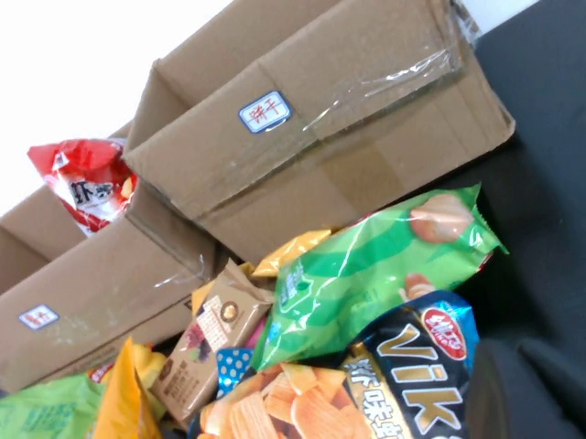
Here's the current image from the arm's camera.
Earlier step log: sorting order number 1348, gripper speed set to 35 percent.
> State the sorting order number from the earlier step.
The sorting order number was 1348.
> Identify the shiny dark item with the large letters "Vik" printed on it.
It is a snack bag.
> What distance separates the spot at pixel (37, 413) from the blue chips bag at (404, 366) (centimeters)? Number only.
38.8
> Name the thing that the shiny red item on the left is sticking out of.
The left cardboard box
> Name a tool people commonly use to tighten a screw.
A screwdriver
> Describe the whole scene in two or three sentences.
Two open cardboard boxes with small white and blue labels stand on a dark surface. A red packet sits in the box on the left, and a pile of colorful snack packages lies in front of the boxes. The background at the upper left is bright white.
